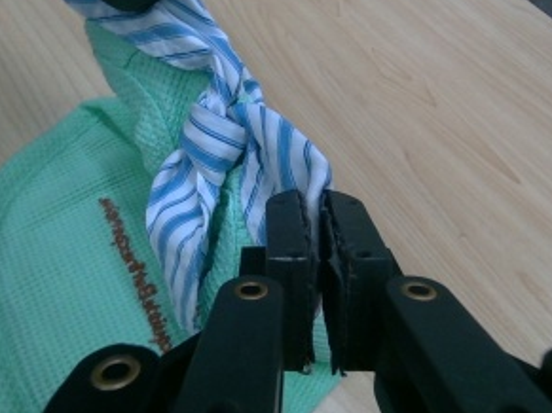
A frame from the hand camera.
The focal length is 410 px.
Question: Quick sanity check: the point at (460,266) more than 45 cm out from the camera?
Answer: Nope.

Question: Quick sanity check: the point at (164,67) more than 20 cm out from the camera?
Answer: Nope.

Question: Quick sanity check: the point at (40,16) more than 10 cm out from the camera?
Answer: Yep.

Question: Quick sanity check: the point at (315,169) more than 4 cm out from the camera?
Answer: Yep.

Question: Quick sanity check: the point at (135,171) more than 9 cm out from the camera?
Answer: Yep.

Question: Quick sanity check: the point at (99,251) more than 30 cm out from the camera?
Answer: Nope.

